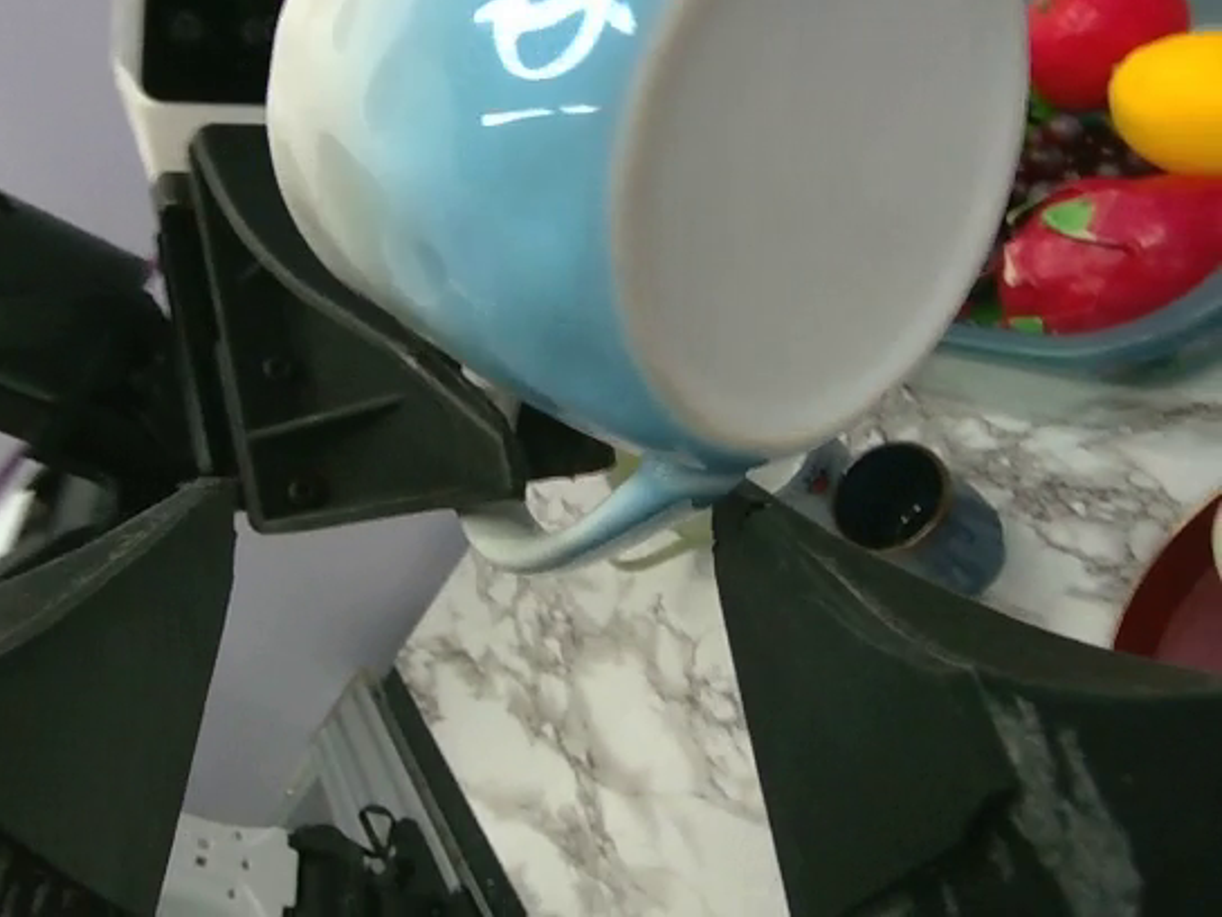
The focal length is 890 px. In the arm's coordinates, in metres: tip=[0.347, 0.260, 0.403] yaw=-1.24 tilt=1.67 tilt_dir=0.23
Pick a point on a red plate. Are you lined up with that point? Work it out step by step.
Red plate: pixel (1169, 623)
Spot straight below the gripper: (534, 537)
Error right in the image ~ 0.052 m
Error up in the image ~ 0.118 m (measured in the arm's xy plane; from this camera angle, the point appears below the landing spot)
Image right, in the arm's axes = (cos(yaw), sin(yaw)) = (cos(-1.24), sin(-1.24)) = (0.325, -0.946)
Image up, in the arm's axes = (-sin(yaw), cos(yaw)) = (0.946, 0.325)
Move = error right * image right + error up * image up = 0.052 * (0.325, -0.946) + 0.118 * (0.946, 0.325) = (0.129, -0.011) m
Goal = tip + move = (0.347, 0.260) + (0.129, -0.011) = (0.476, 0.249) m
Length of the move = sqrt(0.129**2 + (-0.011)**2) = 0.129 m
Lined up (within 0.02 m)? 0.129 >= 0.02, so no
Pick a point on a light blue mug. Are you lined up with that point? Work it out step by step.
Light blue mug: pixel (706, 198)
Spot straight below the gripper: (534, 537)
Error right in the image ~ 0.065 m
Error up in the image ~ -0.010 m (measured in the arm's xy plane; from this camera angle, the point appears above the landing spot)
Image right, in the arm's axes = (cos(yaw), sin(yaw)) = (cos(-1.24), sin(-1.24)) = (0.325, -0.946)
Image up, in the arm's axes = (-sin(yaw), cos(yaw)) = (0.946, 0.325)
Move = error right * image right + error up * image up = 0.065 * (0.325, -0.946) + (-0.010) * (0.946, 0.325) = (0.012, -0.065) m
Goal = tip + move = (0.347, 0.260) + (0.012, -0.065) = (0.359, 0.195) m
Length of the move = sqrt(0.012**2 + (-0.065)**2) = 0.066 m
Lined up (within 0.02 m)? 0.066 >= 0.02, so no
